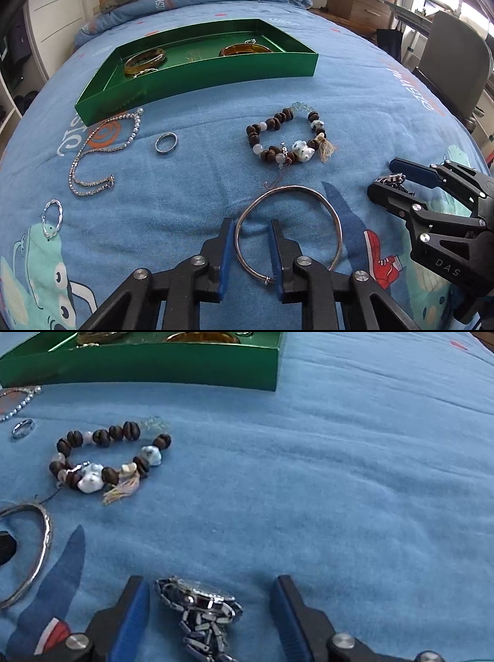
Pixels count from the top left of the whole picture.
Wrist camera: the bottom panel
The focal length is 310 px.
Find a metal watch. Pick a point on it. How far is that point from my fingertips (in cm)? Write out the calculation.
Where the fingertips would meet: pixel (214, 585), depth: about 12.9 cm
Metal watch: pixel (206, 620), depth: about 10.5 cm
Ahead = object depth - fingertip depth = 10.5 - 12.9 = -2.4 cm
Right of the fingertips: about -0.3 cm
Down from the fingertips: about 0.7 cm
Total distance = sqrt(ahead^2 + right^2 + down^2) = sqrt((-2.4)^2 + (-0.3)^2 + 0.7^2) = 2.5 cm
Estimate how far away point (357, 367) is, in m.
0.253
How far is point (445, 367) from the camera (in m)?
0.277
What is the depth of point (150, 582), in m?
0.123
